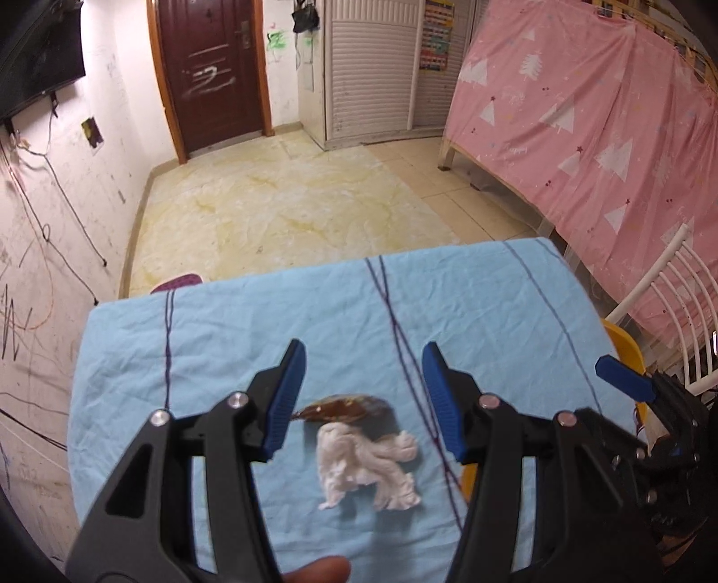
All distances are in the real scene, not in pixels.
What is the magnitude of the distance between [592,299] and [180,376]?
1721mm

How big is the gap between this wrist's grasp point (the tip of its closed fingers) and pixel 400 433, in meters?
0.083

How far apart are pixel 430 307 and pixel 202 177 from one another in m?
2.120

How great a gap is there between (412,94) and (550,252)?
211.9 centimetres

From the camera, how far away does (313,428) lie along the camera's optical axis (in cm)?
16.9

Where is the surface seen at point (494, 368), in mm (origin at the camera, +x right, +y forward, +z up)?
(107, 201, -70)

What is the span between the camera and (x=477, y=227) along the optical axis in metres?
1.458

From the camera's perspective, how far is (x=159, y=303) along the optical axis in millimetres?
218

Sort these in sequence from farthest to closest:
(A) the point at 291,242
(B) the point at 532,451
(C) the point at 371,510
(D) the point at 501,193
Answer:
(D) the point at 501,193 → (A) the point at 291,242 → (C) the point at 371,510 → (B) the point at 532,451

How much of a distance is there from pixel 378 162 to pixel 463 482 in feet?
6.455

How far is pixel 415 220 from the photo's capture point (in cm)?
145.6

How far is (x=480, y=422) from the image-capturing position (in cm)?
6.9

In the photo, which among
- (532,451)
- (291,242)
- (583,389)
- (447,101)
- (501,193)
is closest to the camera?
(532,451)

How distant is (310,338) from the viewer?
21.1cm

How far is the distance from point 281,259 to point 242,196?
25.64 inches

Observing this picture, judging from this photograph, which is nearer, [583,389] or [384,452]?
[384,452]

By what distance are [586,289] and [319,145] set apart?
2.099 m

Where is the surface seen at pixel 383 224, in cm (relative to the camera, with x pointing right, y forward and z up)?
(10.2, 142.2, 30.7)

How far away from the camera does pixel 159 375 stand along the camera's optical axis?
0.176 meters

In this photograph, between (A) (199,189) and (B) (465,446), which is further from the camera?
(A) (199,189)

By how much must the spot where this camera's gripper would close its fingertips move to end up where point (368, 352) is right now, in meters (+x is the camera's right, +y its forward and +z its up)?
(0.004, 0.077, -0.018)

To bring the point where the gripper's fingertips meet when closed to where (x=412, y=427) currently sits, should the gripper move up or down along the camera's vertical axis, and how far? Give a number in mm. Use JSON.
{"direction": "down", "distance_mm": 66}

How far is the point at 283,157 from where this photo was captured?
1863mm

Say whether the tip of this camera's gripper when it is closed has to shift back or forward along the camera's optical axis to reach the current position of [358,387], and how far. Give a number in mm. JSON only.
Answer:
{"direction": "forward", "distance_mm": 60}

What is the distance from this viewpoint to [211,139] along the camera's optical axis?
1.913 meters

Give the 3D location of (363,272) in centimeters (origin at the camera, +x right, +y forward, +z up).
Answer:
(0.0, 25.3, 1.0)

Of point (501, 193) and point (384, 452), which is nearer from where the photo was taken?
point (384, 452)
